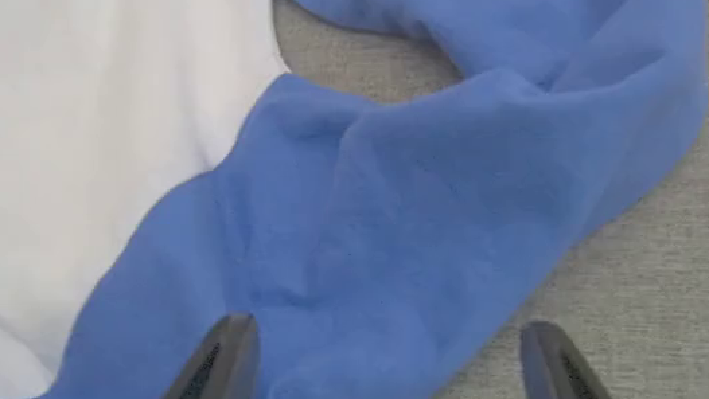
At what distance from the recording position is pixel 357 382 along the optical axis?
0.158m

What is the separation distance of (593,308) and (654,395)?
0.027 m

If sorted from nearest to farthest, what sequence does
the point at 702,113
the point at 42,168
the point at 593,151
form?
the point at 593,151 → the point at 702,113 → the point at 42,168

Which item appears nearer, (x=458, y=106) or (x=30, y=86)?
(x=458, y=106)

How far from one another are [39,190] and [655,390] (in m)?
0.198

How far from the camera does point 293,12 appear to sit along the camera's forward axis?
0.243 metres

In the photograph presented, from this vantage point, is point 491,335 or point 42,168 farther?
point 42,168

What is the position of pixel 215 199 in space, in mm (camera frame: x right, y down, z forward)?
(-41, 0, 200)

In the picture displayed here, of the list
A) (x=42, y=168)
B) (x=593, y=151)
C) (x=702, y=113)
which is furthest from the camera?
(x=42, y=168)

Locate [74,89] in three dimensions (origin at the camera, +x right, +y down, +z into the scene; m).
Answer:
(-0.100, -0.039, 0.246)

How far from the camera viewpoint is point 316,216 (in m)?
0.193

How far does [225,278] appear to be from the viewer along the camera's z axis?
0.185 meters

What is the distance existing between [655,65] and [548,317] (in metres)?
0.069

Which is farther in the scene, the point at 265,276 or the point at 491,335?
the point at 265,276

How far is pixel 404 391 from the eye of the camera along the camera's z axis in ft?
0.520

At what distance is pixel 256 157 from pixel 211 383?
0.117m

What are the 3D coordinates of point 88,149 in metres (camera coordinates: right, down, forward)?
(-0.090, -0.016, 0.229)

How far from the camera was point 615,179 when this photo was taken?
0.572ft

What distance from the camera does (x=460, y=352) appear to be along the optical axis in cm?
16.2

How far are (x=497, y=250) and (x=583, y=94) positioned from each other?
0.042m

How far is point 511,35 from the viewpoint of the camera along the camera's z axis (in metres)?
0.206

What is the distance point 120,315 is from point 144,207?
4.2 cm

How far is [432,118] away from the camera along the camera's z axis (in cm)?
16.4
